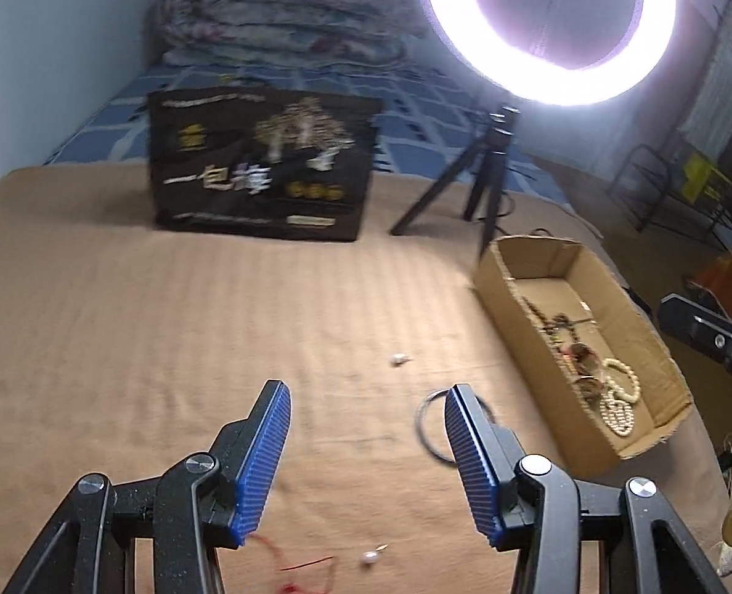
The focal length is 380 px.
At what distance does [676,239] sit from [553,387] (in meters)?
2.23

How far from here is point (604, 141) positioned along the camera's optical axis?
1758mm

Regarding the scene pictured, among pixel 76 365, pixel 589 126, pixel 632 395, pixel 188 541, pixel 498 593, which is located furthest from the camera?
pixel 589 126

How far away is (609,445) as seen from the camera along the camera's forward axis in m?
0.24

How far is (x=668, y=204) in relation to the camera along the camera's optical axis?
75.15 inches

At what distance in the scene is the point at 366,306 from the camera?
36.8 cm

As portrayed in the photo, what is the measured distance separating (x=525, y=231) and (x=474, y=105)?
713 mm

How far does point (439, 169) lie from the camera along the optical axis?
2.086ft

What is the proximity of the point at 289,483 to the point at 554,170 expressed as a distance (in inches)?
78.77

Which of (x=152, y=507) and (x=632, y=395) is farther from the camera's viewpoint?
(x=632, y=395)

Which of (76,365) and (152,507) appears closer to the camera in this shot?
(152,507)

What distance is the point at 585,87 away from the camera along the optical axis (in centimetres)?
29.1

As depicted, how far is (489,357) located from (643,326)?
20.6 centimetres

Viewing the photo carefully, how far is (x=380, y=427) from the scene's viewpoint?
0.28 metres

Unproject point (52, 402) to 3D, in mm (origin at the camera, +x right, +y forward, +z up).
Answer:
(-252, 219, -85)

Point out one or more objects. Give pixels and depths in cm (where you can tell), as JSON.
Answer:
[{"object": "black printed bag", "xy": [265, 172], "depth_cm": 36.7}, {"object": "open cardboard box", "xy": [561, 412], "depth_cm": 29.0}, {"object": "tripod", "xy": [480, 177]}, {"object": "folded quilt", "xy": [283, 16], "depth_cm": 79.1}, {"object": "thin metal bangle", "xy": [424, 430]}]

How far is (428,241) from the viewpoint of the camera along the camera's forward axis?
464 millimetres

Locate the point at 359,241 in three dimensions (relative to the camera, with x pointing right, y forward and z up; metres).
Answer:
(-0.007, 0.433, 0.064)
